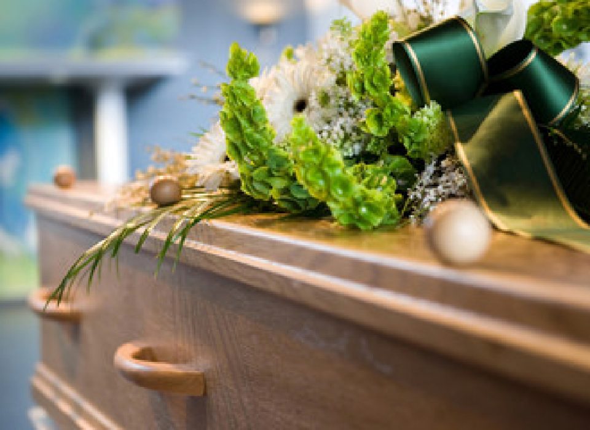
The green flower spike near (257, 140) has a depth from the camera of 120.6 centimeters.
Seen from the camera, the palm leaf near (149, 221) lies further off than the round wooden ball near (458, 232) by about 39.5 centimeters.
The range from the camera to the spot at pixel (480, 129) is 114.4 centimeters.
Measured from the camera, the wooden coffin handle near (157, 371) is 124.8 centimeters away.
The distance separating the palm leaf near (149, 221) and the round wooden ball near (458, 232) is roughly 48.7 centimeters.
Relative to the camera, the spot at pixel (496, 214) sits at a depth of 108.0 centimeters.
